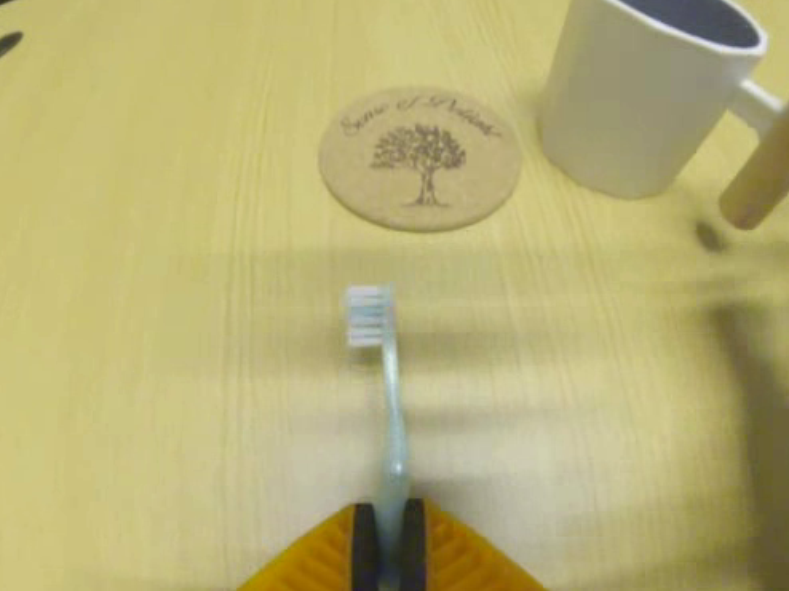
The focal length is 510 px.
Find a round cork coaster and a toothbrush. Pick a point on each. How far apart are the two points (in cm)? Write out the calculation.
Round cork coaster: pixel (422, 155), depth ≈ 20.9 cm
Toothbrush: pixel (371, 304), depth ≈ 14.1 cm
Difference in the image plane ≈ 7.4 cm
Depth difference = 20.9 − 14.1 = 6.8 cm
Total distance = √(difference in the image plane² + depth difference²) = √(7.4² + 6.8²) = 10.0 cm
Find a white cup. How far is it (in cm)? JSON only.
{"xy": [663, 43], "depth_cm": 13.2}
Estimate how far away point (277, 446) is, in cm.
16.0
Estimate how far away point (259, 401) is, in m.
0.166
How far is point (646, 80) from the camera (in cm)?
14.9
